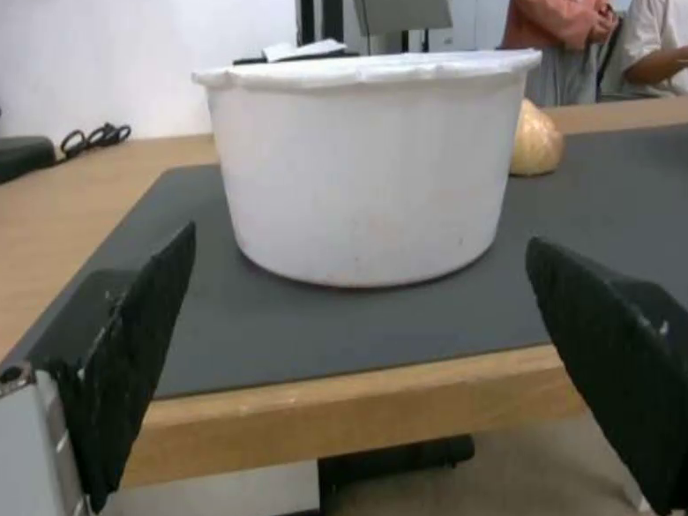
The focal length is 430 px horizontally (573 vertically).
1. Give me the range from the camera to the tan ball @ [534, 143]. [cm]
about 43.0 cm
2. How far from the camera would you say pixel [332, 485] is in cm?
about 119.8 cm
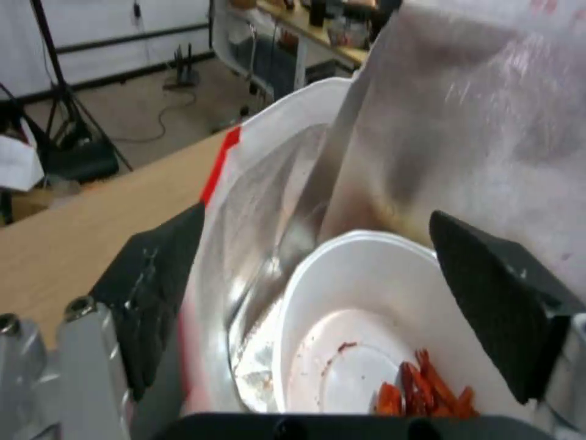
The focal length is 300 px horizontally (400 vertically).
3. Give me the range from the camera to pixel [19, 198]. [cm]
about 140.0 cm
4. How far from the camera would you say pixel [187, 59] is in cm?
about 286.5 cm
